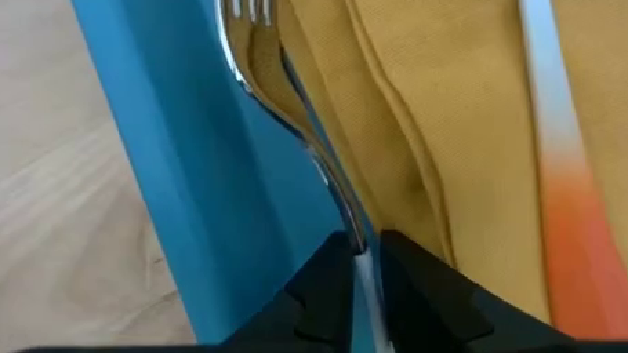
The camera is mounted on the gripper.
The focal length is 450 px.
Relative to the camera, the napkin seen at (x=456, y=94) sits at a depth of 10.3 centimeters.
The fork seen at (x=276, y=66) lies at roughly 10.7 centimeters from the camera.
The estimated depth of the spot at pixel (x=439, y=25) from the camera is 10.2 centimeters.
The spot at pixel (x=423, y=206) lies at roughly 10.7 centimeters from the camera.
Relative to the camera, the spot at pixel (x=522, y=320) sits at a depth of 6.3 centimeters.
The fork seen at (x=276, y=66) and the napkin seen at (x=456, y=94) sit about 4.3 centimeters from each other.
From the lens, the spot at pixel (x=177, y=275) is about 10.6 centimeters away.
In the real scene, the spot at pixel (x=83, y=294) and the spot at pixel (x=439, y=25) are separated by 11.3 centimeters, point to point.
